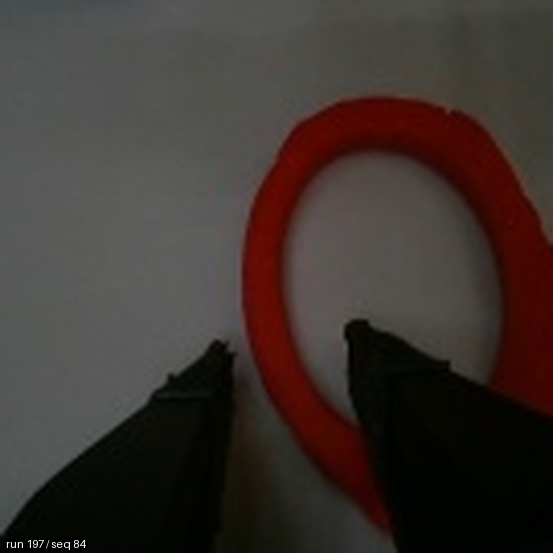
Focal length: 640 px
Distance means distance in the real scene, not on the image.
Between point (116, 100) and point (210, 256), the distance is 2 inches.
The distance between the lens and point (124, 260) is 7 inches.
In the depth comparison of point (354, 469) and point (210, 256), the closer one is point (354, 469).
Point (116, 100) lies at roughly 7 inches from the camera.
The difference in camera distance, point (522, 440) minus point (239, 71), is -4 inches.
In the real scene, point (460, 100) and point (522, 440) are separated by 4 inches, point to point.
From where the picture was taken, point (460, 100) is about 7 inches away.
